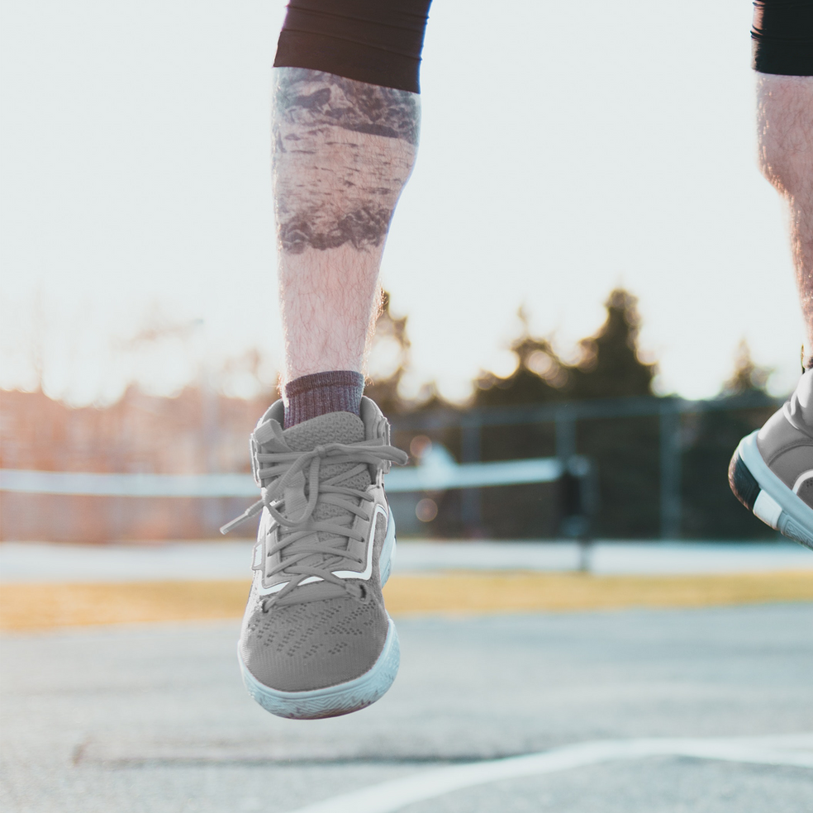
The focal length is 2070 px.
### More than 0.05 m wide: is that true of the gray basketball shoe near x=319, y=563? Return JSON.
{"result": true}

